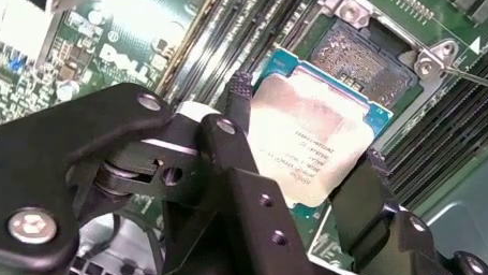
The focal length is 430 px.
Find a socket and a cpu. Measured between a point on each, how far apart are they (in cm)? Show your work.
Socket: at (358, 56), depth: about 20.6 cm
Cpu: at (324, 153), depth: about 14.5 cm
Gap across the image: about 5.5 cm
Depth gap = 20.6 - 14.5 = 6.1 cm
Straight-line distance = sqrt(gap across the image^2 + depth gap^2) = sqrt(5.5^2 + 6.1^2) = 8.2 cm
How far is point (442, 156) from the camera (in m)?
0.23
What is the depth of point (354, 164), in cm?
14.8
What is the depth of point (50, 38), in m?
0.21
